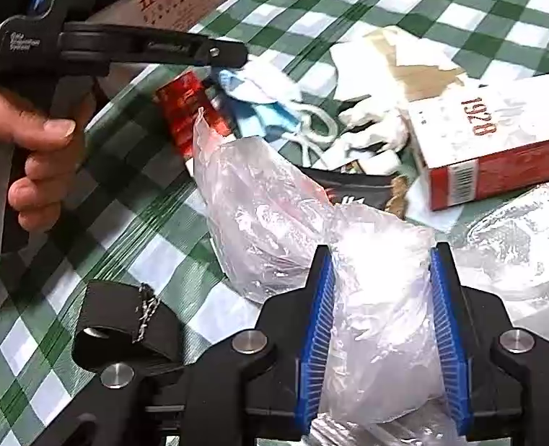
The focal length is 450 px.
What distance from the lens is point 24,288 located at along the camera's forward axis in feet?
0.948

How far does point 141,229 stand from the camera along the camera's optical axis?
282 millimetres

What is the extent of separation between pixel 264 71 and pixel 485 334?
259mm

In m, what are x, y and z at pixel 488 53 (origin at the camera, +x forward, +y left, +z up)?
(0.277, -0.153, 0.122)

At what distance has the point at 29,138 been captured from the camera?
20.6 centimetres

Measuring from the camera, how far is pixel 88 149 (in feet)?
1.153

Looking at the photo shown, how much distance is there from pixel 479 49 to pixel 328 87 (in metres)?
0.117

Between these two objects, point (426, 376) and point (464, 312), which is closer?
point (464, 312)

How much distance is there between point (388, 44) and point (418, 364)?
22.3cm

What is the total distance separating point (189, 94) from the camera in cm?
30.6

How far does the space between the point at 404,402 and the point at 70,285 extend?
23.6 centimetres

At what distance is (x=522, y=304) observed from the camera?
0.112 metres

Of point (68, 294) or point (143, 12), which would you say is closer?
point (68, 294)

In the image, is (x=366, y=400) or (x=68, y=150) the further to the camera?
(x=68, y=150)

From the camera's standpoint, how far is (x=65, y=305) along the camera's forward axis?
268mm

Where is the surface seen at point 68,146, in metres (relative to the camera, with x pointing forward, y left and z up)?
(0.230, 0.119, 0.038)

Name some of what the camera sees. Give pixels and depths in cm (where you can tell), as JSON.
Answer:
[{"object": "clear plastic bag", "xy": [374, 299]}, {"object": "black snack wrapper", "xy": [359, 191], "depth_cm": 23.1}]

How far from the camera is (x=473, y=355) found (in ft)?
0.237
